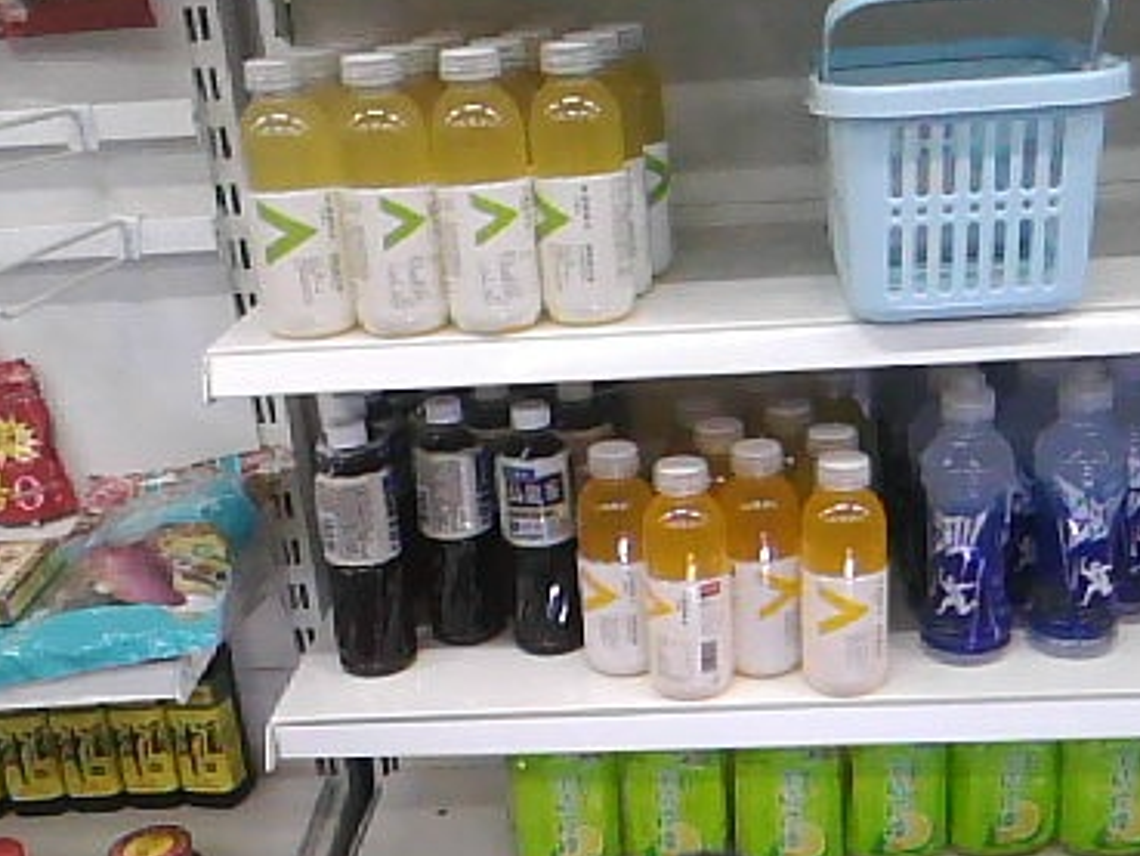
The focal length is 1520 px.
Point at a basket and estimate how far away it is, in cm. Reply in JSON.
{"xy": [962, 146], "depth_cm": 96.8}
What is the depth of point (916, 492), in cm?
112.7
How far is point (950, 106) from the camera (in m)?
0.94
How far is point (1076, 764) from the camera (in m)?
1.25
